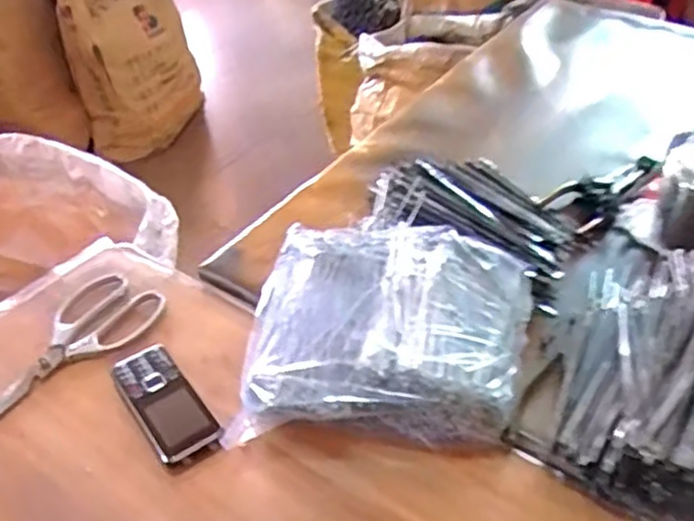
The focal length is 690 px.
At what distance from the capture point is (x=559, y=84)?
0.970 m

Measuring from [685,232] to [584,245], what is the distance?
0.096 meters

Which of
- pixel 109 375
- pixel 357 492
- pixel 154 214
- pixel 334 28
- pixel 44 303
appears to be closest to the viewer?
pixel 357 492

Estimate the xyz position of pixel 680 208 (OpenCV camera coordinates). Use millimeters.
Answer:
(332, -52, 682)

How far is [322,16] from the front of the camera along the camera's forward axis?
1.802 metres

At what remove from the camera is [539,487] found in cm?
53.3

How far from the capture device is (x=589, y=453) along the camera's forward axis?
1.626 feet

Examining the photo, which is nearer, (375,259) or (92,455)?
(92,455)

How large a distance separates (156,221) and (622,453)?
58.9 cm

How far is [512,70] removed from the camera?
1.013 m

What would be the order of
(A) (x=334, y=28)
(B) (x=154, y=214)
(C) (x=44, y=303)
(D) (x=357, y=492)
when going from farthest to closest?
(A) (x=334, y=28)
(B) (x=154, y=214)
(C) (x=44, y=303)
(D) (x=357, y=492)

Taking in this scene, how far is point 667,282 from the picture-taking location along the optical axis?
1.981 ft

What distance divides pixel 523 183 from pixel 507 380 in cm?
31.6

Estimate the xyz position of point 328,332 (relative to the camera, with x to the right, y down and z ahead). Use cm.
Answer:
(-1.5, 5.8, 56.0)

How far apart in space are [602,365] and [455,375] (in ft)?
0.427

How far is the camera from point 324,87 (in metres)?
1.893

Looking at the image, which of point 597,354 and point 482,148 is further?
point 482,148

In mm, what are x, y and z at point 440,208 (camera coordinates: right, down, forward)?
(93, -52, 688)

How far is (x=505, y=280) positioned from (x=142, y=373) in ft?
1.074

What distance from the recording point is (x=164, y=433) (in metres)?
0.563

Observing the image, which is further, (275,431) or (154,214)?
(154,214)

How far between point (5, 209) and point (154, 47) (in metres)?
0.967

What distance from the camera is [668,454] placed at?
0.466 metres
